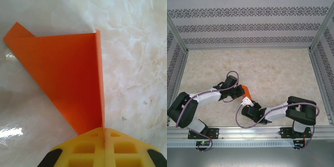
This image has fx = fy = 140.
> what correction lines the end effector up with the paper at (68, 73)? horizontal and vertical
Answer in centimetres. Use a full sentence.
The sideways and vertical offset from the gripper's axis to the paper at (68, 73) is 3.2 cm left and 2.8 cm up.
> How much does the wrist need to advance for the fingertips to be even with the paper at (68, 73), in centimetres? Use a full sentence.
The remaining forward travel before the fingers are even with the paper at (68, 73) is 4.2 cm.
